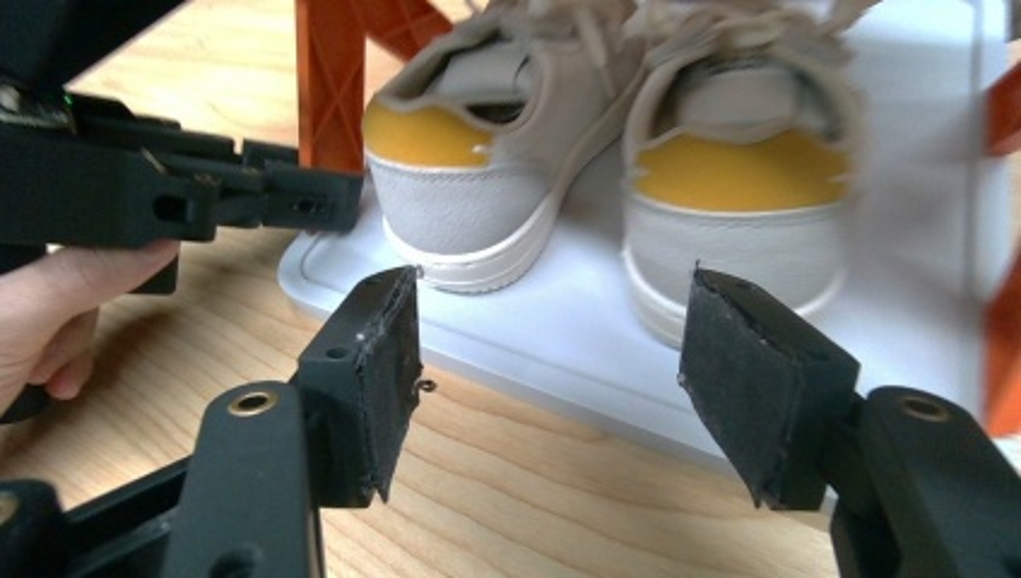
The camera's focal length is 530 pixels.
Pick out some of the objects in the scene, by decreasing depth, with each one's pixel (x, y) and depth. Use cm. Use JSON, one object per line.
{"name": "white shoe rack", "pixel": [933, 239], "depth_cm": 16.8}
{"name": "beige sneaker", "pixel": [475, 148], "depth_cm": 15.2}
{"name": "beige sneaker", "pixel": [742, 133], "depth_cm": 11.7}

